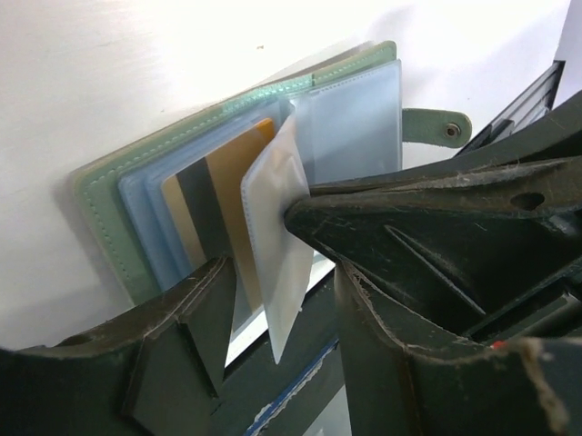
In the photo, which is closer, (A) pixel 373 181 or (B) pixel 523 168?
(B) pixel 523 168

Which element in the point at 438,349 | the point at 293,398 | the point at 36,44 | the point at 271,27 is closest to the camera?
the point at 438,349

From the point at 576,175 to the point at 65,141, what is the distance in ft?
0.491

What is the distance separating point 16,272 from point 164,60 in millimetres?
75

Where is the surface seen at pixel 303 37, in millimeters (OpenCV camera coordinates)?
(5, -74, 163)

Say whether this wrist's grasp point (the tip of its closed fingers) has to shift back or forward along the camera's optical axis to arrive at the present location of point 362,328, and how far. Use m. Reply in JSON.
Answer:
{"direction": "back", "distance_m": 0.064}

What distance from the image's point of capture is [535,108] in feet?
1.782

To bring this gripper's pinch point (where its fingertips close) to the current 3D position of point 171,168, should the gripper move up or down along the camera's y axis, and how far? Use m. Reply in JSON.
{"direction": "up", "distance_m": 0.035}

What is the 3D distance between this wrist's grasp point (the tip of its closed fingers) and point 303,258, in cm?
2.4

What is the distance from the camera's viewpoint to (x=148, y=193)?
0.128 metres

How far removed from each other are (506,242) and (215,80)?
0.115 meters

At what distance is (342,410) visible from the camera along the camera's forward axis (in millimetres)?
358

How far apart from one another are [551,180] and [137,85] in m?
0.131

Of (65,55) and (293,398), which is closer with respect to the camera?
(65,55)

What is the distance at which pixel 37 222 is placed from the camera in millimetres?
110

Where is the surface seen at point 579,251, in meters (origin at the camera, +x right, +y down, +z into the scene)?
(0.091, 0.011, 0.122)

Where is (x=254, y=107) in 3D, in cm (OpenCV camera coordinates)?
(-1.4, -4.3, 15.4)

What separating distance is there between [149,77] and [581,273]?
149mm

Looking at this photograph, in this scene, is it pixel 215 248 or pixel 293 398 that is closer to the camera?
pixel 215 248

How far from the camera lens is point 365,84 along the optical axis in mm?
183

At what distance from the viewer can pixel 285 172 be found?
0.142m

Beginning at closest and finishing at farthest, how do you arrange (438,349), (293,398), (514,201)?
(438,349) → (514,201) → (293,398)

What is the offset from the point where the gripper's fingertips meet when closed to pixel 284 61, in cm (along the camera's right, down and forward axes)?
(0.0, -8.1, 1.0)

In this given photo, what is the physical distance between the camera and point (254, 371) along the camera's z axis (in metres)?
0.224

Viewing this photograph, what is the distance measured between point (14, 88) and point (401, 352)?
0.344ft

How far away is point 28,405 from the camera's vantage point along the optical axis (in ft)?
0.138

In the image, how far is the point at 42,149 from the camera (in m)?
0.104
